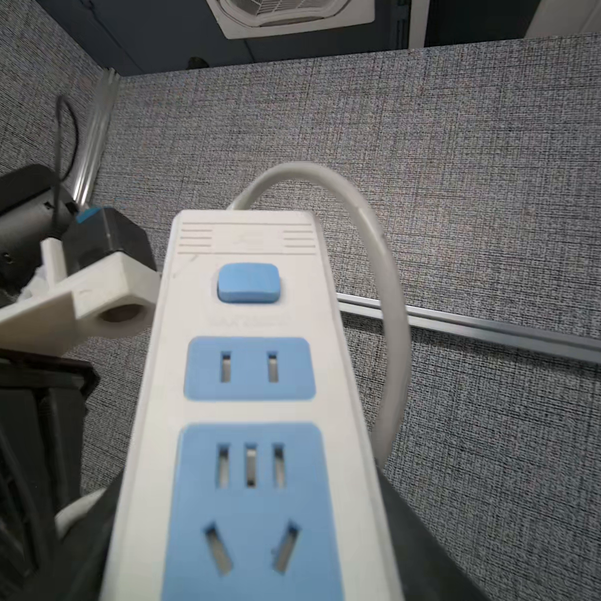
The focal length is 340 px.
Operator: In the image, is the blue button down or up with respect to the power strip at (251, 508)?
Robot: Up.
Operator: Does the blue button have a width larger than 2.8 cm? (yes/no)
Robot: No.
